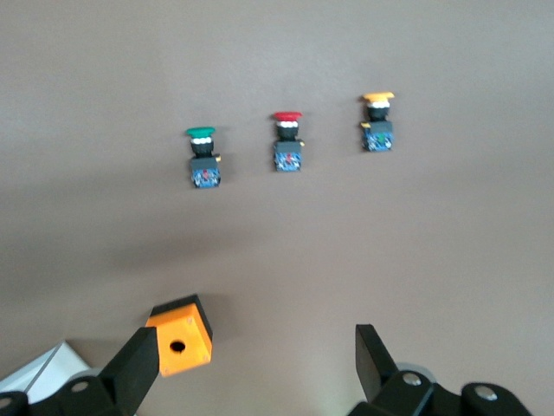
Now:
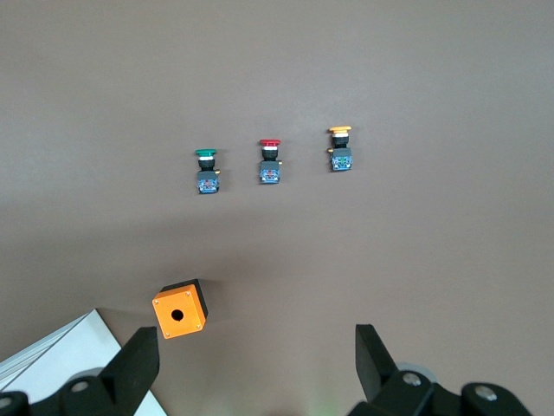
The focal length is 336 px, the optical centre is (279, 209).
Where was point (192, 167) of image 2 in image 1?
[183, 152]
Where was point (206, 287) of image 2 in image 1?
[208, 303]
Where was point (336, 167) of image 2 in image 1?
[373, 147]
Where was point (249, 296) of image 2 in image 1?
[263, 310]
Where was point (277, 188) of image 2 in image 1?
[297, 176]
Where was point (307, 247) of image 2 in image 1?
[333, 247]
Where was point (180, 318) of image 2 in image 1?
[181, 349]
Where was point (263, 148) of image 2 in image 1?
[279, 124]
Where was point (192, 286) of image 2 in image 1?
[193, 307]
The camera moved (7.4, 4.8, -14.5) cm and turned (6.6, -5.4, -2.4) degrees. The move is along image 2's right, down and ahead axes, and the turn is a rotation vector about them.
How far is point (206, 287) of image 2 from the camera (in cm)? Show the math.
In image 1: (208, 303)
Lens distortion: small
Corrected for the turn = (208, 303) rotated by (-6.6, 5.4, 2.4) degrees = (234, 342)
Parallax in y = 342 − 287 = 55 px
Pixels from centre = 342 − 209 = 133 px
Depth = (focal length × move down − pixels from centre × move ahead) / parallax = (336 × 4.8 − 133 × (-14.5)) / 55 = (1612.8 − (-1928.5)) / 55 = 3541.3 / 55 = 64.4 cm
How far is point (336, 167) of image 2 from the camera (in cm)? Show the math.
In image 1: (373, 147)
Lens distortion: small
Corrected for the turn = (373, 147) rotated by (-6.6, 5.4, 2.4) degrees = (408, 190)
Parallax in x = 408 − 336 = 72 px
Pixels from centre = 408 − 279 = 129 px
Depth = (focal length × move right − pixels from centre × move ahead) / parallax = (336 × 7.4 − 129 × (-14.5)) / 72 = (2486.4 − (-1870.5)) / 72 = 4356.9 / 72 = 60.5 cm
